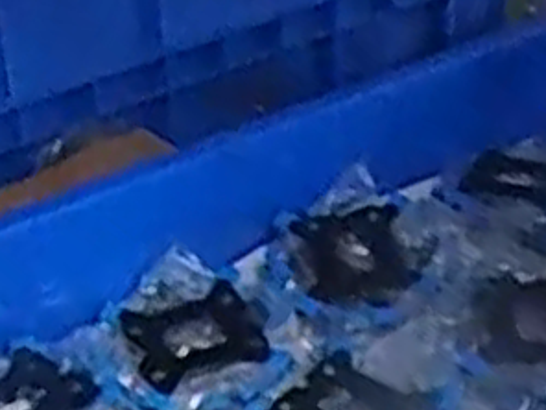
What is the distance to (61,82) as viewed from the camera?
1106mm

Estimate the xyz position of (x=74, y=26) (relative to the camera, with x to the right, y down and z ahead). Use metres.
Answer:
(-0.173, -0.155, 1.095)

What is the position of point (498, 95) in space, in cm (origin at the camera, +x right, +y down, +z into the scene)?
(16.8, -8.2, 95.2)

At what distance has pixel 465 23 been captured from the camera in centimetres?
136.7

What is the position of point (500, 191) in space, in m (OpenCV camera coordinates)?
(0.155, -0.010, 0.872)

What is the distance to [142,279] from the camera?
0.779 meters

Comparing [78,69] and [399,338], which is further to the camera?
[78,69]

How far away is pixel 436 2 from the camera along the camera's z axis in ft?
4.361

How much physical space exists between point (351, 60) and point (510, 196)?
0.452 metres

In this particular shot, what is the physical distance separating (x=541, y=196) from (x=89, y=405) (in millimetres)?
346

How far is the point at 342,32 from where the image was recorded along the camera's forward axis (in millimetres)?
1271

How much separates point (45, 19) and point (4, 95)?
74 millimetres

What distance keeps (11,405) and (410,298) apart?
24.4 centimetres

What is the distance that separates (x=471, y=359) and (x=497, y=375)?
0.018 metres

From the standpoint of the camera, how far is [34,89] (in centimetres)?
108.1

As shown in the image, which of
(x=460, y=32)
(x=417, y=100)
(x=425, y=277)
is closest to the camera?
(x=425, y=277)

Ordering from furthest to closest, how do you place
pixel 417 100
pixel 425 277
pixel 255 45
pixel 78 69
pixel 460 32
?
pixel 460 32 > pixel 255 45 > pixel 78 69 > pixel 417 100 > pixel 425 277

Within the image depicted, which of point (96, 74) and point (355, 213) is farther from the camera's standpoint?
point (96, 74)

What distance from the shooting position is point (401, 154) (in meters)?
0.917

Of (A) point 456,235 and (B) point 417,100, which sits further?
(B) point 417,100

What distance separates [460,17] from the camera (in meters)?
1.361

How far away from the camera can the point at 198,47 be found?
47.15 inches

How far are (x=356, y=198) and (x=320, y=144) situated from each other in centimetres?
10.2
